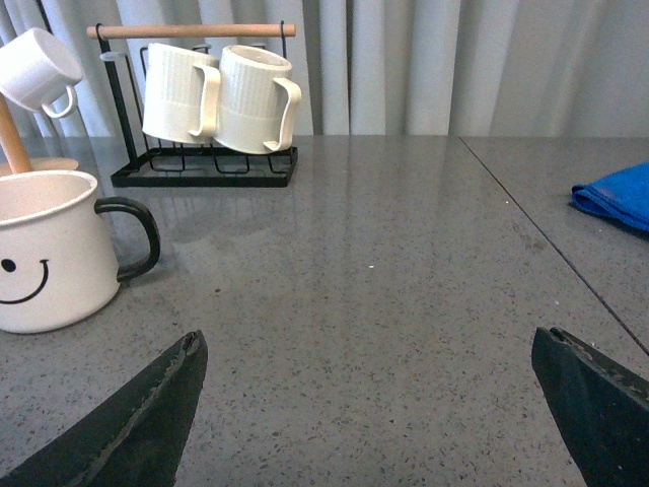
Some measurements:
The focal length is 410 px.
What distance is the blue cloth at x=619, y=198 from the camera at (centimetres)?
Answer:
39.6 centimetres
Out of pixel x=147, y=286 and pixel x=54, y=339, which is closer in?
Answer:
Pixel x=54, y=339
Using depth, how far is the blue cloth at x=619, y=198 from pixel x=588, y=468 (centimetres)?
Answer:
40.4 centimetres
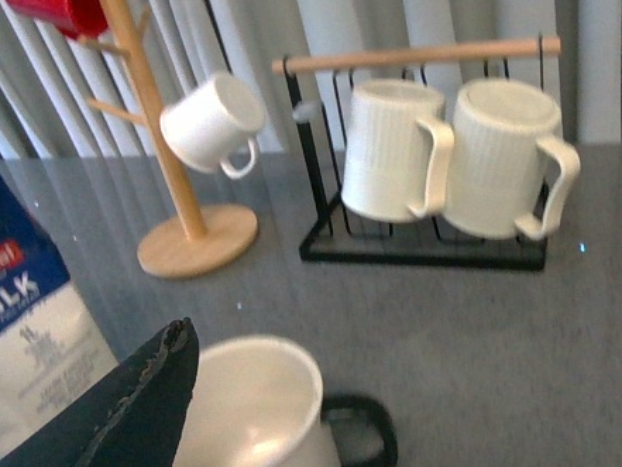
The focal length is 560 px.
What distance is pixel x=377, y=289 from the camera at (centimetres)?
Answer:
48.5 centimetres
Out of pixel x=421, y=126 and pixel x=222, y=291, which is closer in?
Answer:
Pixel x=421, y=126
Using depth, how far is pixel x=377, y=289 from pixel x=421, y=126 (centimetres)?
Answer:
15.0 centimetres
